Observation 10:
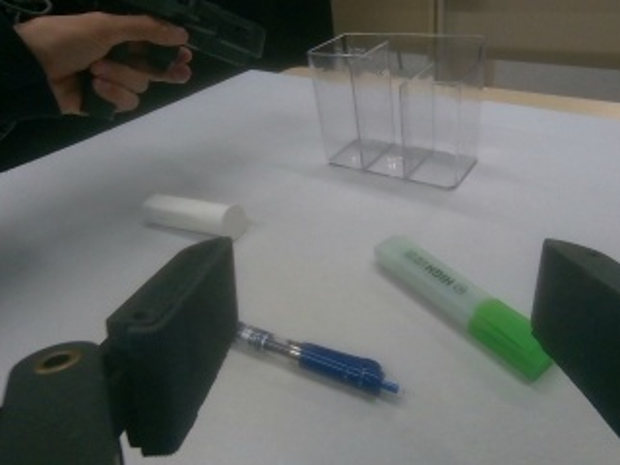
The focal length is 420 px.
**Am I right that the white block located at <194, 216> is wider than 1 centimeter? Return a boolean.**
true

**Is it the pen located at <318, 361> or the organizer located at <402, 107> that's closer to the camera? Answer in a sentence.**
The pen is nearer.

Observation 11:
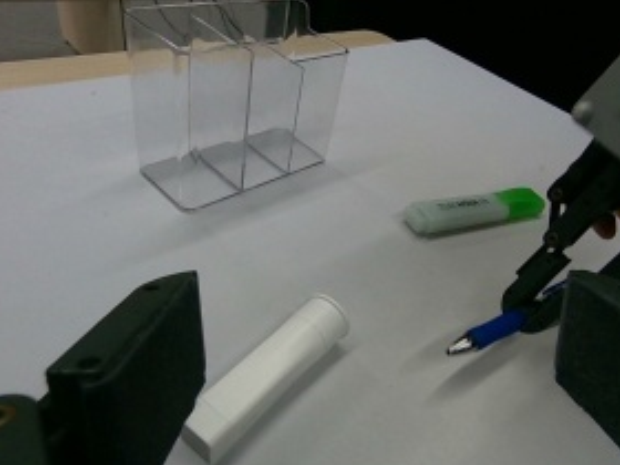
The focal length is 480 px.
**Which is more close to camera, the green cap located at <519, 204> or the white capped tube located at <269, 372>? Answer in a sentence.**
It looks like the white capped tube is nearer.

